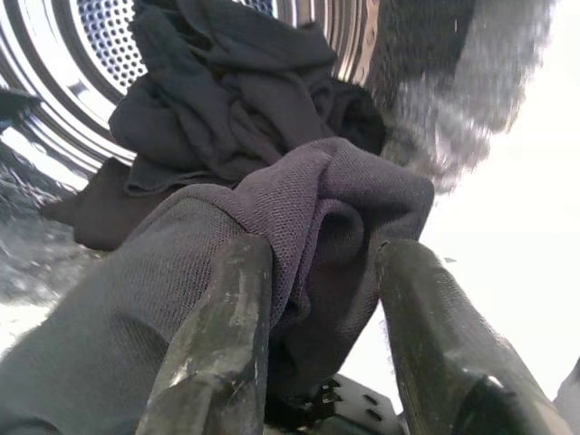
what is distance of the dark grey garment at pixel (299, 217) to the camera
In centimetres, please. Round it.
Around 10 centimetres
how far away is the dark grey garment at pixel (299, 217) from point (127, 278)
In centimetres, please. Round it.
Around 5 centimetres
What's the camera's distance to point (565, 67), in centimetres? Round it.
Around 20 centimetres
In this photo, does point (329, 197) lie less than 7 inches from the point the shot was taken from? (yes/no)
Yes
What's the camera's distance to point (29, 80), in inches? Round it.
Around 20 inches
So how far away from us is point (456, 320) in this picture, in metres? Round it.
Around 0.06 metres
